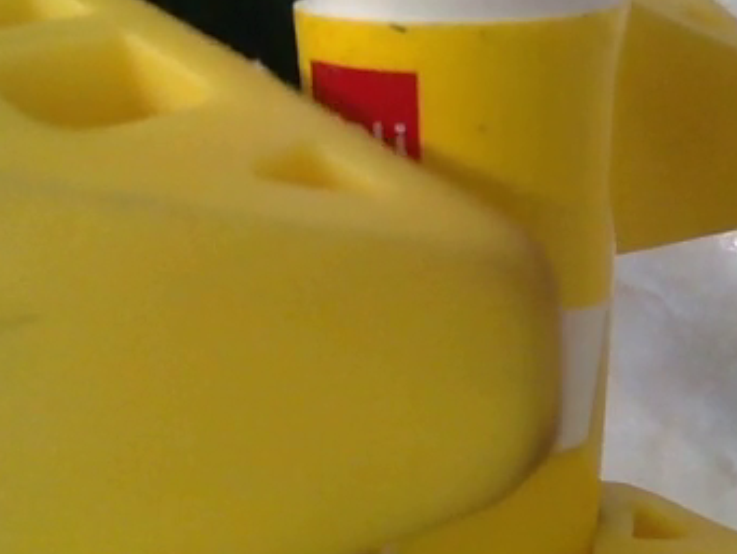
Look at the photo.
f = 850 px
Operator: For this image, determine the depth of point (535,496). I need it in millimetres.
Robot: Approximately 68 mm
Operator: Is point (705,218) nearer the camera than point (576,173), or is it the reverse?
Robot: Point (576,173)
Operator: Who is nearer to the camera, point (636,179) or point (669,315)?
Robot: Point (636,179)
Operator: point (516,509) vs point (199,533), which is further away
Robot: Point (516,509)
